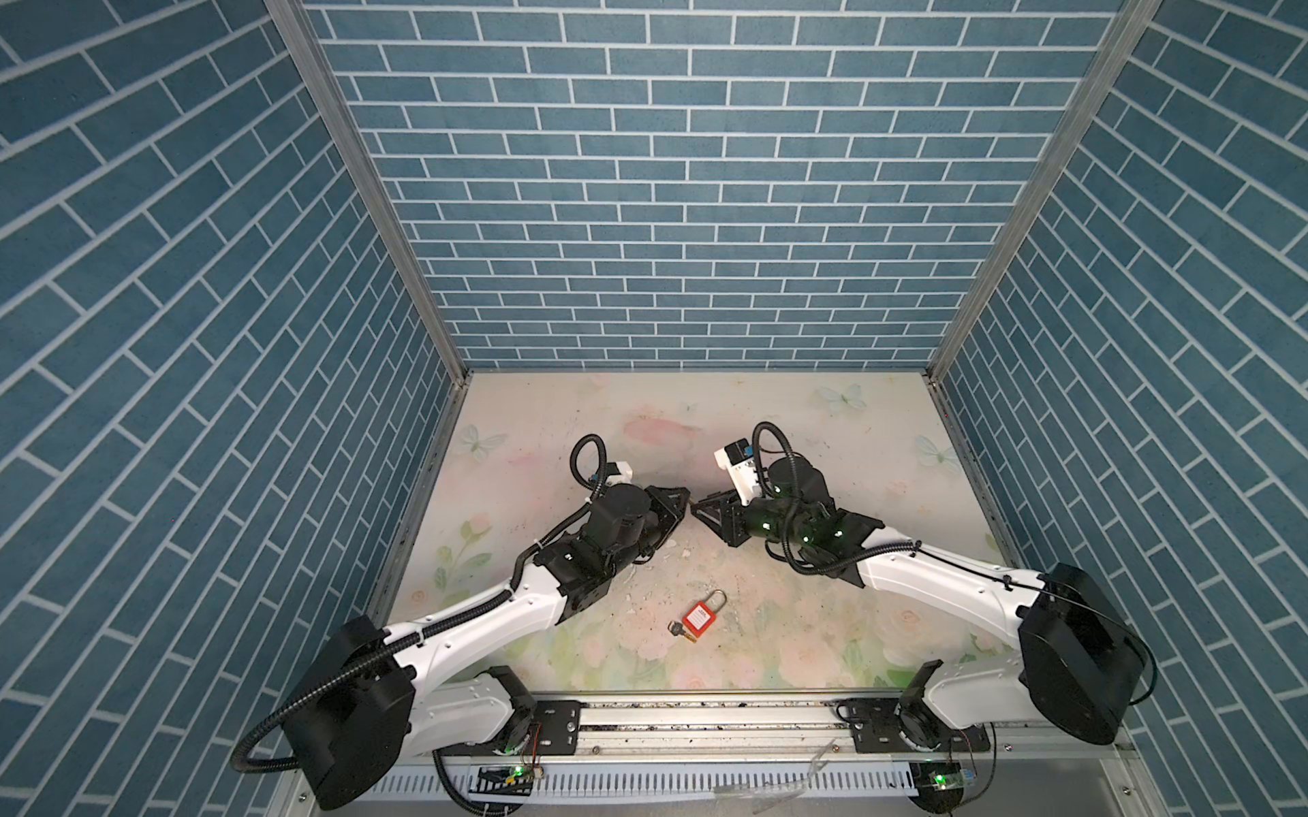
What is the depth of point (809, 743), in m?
0.745
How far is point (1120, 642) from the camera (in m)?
0.457
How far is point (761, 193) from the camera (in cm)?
92.6
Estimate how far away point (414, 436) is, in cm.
107.7
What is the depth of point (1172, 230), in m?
0.676
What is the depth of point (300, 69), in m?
0.746
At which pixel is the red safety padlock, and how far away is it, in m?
(697, 621), 0.838 m
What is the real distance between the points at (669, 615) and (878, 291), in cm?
79.9
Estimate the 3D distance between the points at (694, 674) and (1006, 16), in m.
1.095
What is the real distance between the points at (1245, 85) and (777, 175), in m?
0.584
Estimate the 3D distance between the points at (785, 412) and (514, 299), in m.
0.662
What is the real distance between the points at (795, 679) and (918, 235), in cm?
85.4
